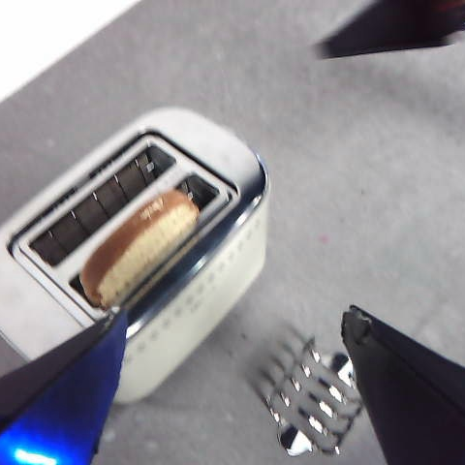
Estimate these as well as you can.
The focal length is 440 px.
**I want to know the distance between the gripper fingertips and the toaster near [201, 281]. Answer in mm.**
~232 mm.

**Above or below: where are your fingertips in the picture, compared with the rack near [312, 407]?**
Above.

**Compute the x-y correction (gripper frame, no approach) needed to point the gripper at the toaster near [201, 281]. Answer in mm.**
30 mm to the left, then 93 mm down.

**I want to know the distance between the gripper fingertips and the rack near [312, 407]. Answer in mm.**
~372 mm.

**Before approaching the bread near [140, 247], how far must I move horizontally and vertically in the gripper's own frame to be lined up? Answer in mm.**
72 mm to the left, then 54 mm down.

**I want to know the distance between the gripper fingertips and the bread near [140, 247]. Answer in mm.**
~209 mm.

